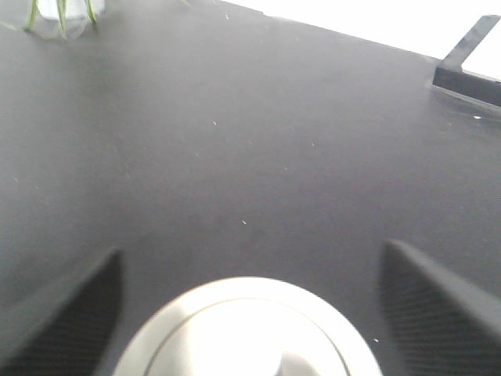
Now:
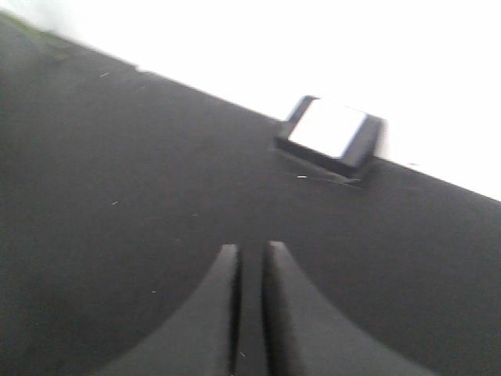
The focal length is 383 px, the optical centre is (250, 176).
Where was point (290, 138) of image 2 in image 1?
[462, 67]
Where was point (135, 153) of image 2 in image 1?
[247, 80]
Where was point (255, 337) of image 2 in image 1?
hidden
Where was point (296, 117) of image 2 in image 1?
[472, 41]
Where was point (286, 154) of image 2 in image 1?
[450, 92]
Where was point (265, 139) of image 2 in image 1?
[419, 76]
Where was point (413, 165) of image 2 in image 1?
out of view
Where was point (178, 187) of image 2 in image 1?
[293, 115]
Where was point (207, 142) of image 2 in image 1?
[337, 76]
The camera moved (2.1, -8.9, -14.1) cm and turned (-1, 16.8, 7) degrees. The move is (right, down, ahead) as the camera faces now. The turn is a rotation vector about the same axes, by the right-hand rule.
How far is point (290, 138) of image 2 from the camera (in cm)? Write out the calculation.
In image 1: (462, 67)
Lens distortion: small
Corrected for the turn = (462, 67) rotated by (1, -16.8, -7) degrees = (320, 55)
Shift in y = 55 - 138 = -83 px
Pixels from centre = 55 - 176 = -121 px
Depth = (focal length · move down - pixels from centre · move ahead) / shift = (383 · (-8.9) - (-121) · (-14.1)) / (-83) = (-3408.7 - 1706.1) / (-83) = -5114.8 / (-83) = 61.6 cm
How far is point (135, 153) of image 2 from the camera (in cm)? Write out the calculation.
In image 1: (247, 80)
Lens distortion: small
Corrected for the turn = (247, 80) rotated by (1, -16.8, -7) degrees = (118, 76)
Shift in y = 76 - 153 = -77 px
Pixels from centre = 76 - 176 = -100 px
Depth = (focal length · move down - pixels from centre · move ahead) / shift = (383 · (-8.9) - (-100) · (-14.1)) / (-77) = (-3408.7 - 1410) / (-77) = -4818.7 / (-77) = 62.6 cm
